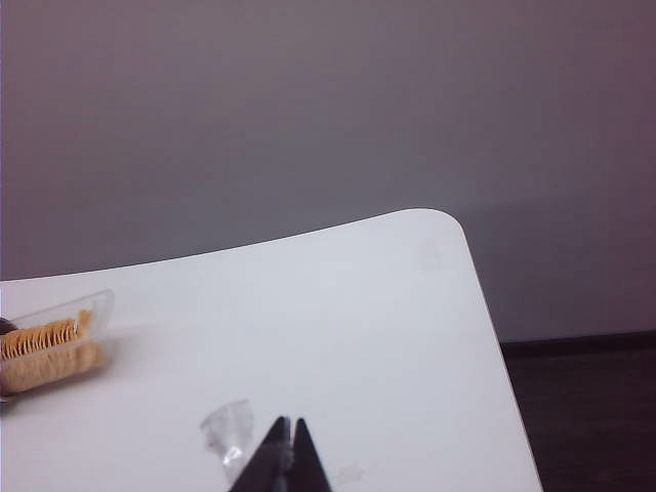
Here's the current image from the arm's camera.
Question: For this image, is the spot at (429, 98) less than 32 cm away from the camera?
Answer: No

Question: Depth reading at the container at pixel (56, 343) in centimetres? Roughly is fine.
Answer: That's 36 cm.

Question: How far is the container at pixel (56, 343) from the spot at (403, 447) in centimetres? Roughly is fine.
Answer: 27 cm or so.

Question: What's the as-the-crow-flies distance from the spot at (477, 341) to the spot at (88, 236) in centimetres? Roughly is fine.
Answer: Straight line: 85 cm.

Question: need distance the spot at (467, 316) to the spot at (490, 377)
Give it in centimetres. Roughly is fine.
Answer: My estimate is 6 cm.

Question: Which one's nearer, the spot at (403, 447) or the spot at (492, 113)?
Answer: The spot at (403, 447), it seems.

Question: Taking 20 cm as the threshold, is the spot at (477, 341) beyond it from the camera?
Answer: Yes

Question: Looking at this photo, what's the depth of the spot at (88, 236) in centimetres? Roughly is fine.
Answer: 94 cm from the camera.

